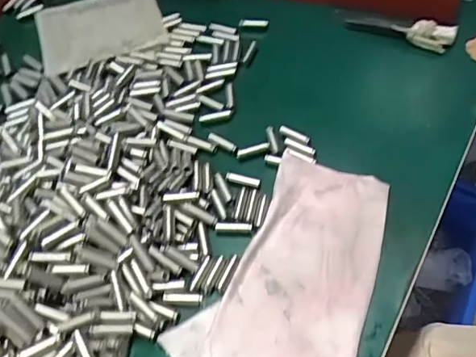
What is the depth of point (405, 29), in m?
0.41
